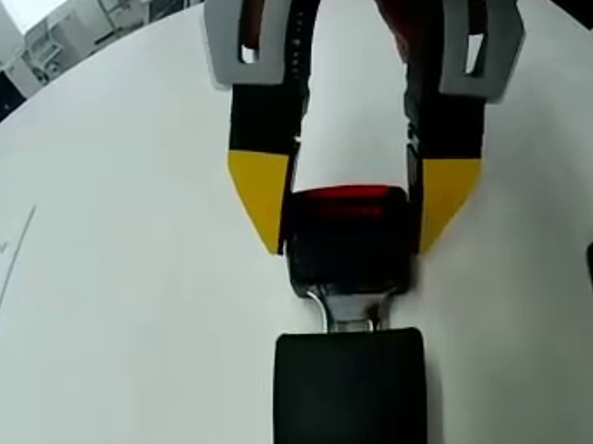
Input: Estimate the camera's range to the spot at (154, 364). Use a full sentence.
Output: Along the camera's viewing axis, the spot at (154, 364) is 15.4 cm out.
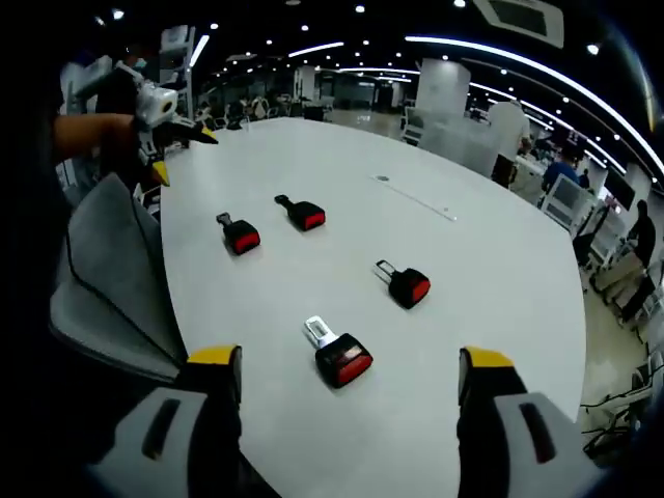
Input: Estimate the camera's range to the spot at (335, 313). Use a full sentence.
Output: Along the camera's viewing axis, the spot at (335, 313) is 27.4 cm out.
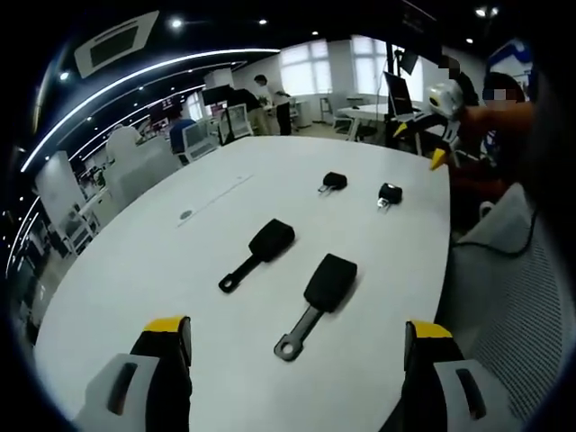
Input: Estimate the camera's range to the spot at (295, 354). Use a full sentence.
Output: Along the camera's viewing axis, the spot at (295, 354) is 18.9 cm out.
